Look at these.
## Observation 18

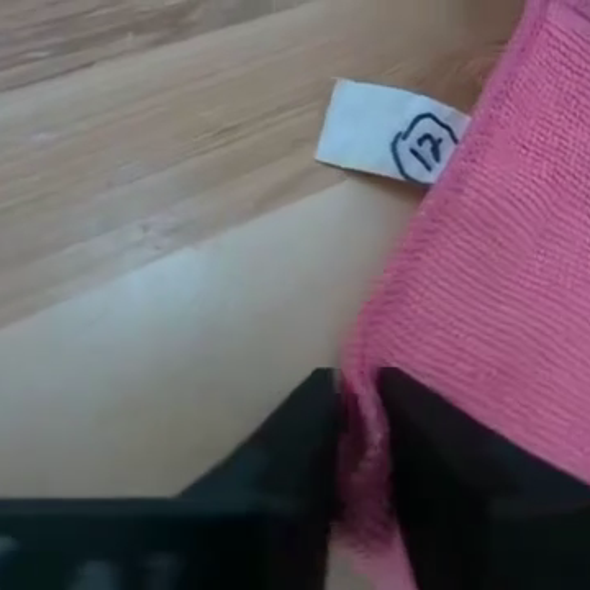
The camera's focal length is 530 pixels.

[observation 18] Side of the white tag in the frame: right.
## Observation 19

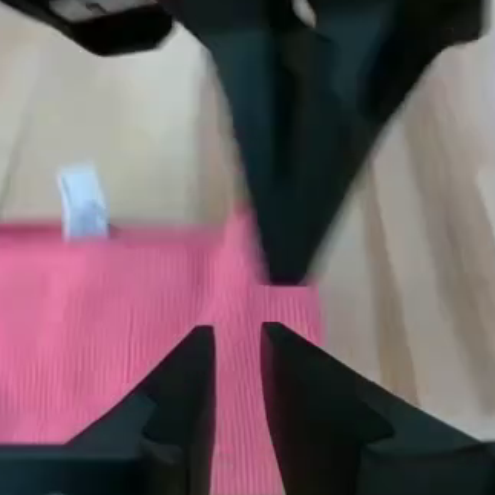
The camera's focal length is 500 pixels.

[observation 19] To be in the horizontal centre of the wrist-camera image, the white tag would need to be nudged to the right.
